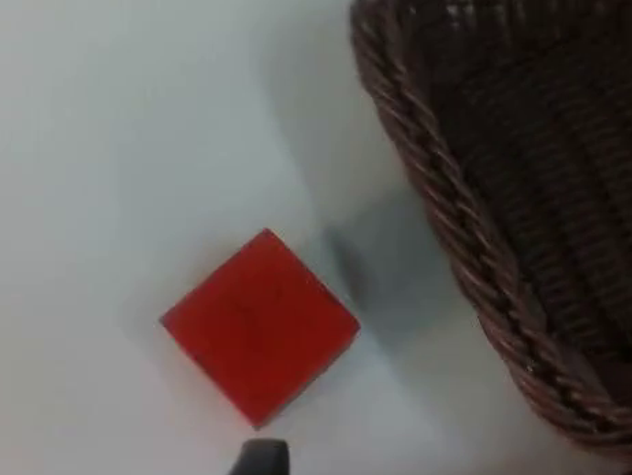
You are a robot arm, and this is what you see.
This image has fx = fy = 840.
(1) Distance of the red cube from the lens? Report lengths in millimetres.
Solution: 280
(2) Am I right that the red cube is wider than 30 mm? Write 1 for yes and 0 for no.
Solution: 1
